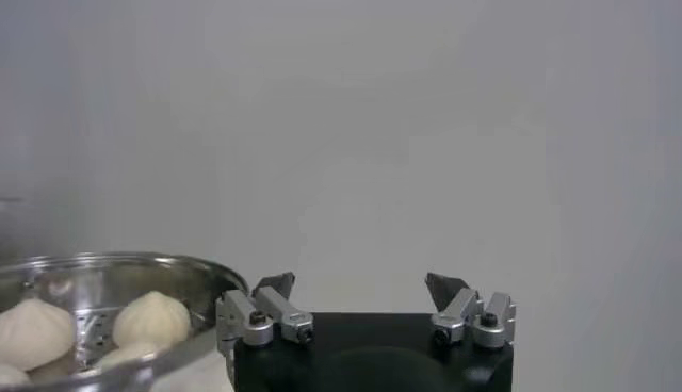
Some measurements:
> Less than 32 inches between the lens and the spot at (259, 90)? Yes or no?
Yes
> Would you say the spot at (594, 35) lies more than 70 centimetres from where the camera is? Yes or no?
No
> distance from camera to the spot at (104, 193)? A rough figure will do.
Approximately 74 centimetres.
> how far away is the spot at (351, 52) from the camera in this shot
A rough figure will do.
I'd say 54 centimetres.
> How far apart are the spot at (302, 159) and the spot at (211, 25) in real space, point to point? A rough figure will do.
Around 31 centimetres, point to point.
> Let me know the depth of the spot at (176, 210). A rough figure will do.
The depth is 68 centimetres.
